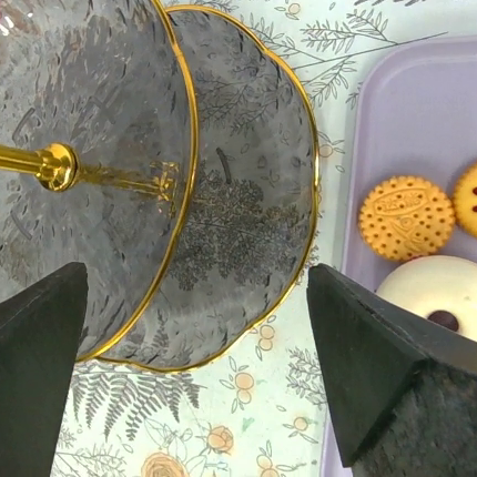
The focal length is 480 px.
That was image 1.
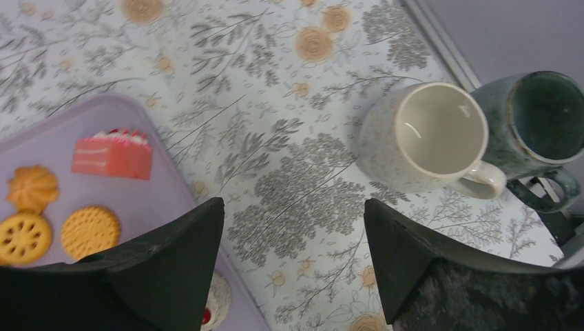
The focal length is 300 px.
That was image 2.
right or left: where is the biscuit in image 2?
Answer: left
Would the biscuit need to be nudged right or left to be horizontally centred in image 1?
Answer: left
